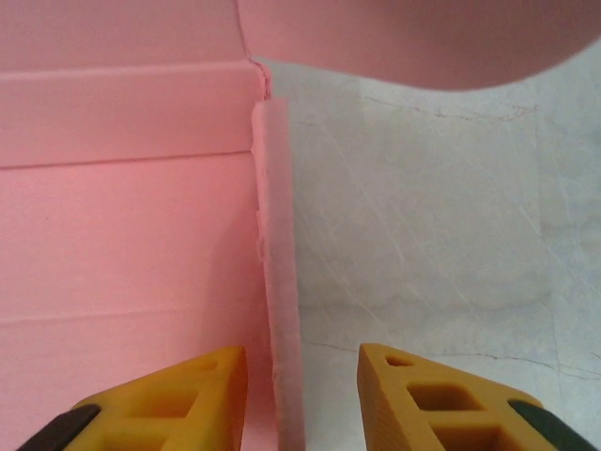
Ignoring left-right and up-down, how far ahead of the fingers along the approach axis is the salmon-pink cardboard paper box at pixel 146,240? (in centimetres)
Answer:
Only counting the approach direction, the salmon-pink cardboard paper box at pixel 146,240 is forward of the fingertip plane by 2.6 cm.
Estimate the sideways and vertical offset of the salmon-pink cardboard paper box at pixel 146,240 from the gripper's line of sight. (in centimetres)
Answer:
For a straight-on approach to the salmon-pink cardboard paper box at pixel 146,240, shift the end effector 4.5 cm left and 2.2 cm up.
